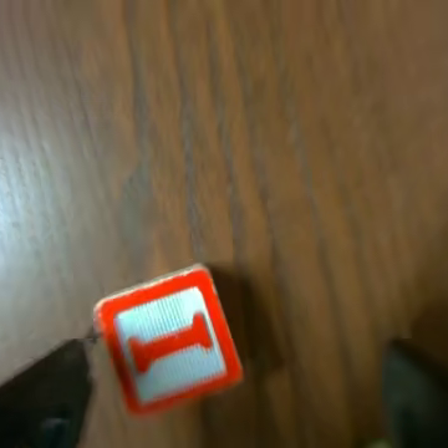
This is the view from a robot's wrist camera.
(1) will need to grip the red-bordered block, how wide is it
In cm, please. A rough figure will do. Reply in plain English.
Solution: Something like 3 cm.
